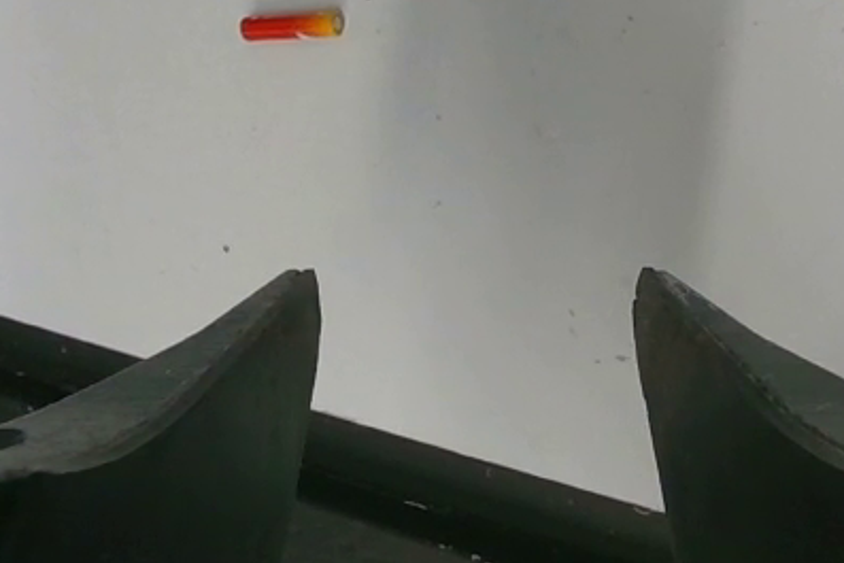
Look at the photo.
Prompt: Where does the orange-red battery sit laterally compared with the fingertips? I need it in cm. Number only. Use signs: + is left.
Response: +5.9

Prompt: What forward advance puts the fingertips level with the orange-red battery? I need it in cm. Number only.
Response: 17.7

